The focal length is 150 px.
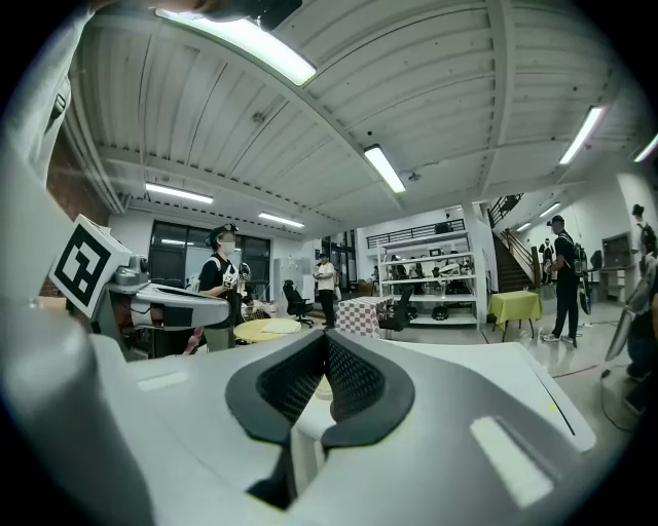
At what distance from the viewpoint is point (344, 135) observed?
1550 mm

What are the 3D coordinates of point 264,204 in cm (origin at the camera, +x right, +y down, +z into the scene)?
(-152.5, -125.1, 349.3)

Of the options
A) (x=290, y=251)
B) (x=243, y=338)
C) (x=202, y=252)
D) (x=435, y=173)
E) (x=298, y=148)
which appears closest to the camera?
(x=243, y=338)

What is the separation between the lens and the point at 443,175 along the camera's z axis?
232.9 cm

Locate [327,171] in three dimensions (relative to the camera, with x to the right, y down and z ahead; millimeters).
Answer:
(-7, -1451, 2428)

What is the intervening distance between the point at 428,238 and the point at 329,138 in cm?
256.9

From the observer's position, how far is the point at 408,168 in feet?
7.532

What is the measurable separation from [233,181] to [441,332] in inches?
187.13

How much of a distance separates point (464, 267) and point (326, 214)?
3.683 metres

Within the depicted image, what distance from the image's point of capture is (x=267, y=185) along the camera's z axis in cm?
273.6

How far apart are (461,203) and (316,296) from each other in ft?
16.986

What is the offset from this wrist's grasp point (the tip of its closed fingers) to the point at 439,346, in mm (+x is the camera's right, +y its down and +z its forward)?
(531, 371, 467)

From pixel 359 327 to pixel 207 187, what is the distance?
12.435 feet

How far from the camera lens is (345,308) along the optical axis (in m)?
2.288

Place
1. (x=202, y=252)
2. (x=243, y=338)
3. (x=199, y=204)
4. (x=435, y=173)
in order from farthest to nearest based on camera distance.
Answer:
(x=202, y=252) → (x=199, y=204) → (x=435, y=173) → (x=243, y=338)

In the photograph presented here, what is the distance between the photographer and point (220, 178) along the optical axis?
7.396 ft

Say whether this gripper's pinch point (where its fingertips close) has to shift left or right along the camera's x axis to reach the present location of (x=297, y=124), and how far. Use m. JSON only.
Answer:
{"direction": "left", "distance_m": 0.357}

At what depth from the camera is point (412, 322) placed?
2828 mm

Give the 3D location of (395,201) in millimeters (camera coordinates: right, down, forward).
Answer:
(1472, -1199, 3127)

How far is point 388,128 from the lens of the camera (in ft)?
5.091

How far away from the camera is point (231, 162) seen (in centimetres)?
201.1

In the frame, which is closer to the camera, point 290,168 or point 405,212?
point 290,168

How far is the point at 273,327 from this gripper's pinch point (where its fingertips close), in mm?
1366

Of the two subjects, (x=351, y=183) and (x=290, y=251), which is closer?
(x=351, y=183)

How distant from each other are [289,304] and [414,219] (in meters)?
6.831

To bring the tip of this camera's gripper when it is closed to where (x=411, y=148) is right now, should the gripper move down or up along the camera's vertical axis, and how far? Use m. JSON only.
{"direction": "up", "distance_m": 1.637}

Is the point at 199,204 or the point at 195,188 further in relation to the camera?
the point at 199,204
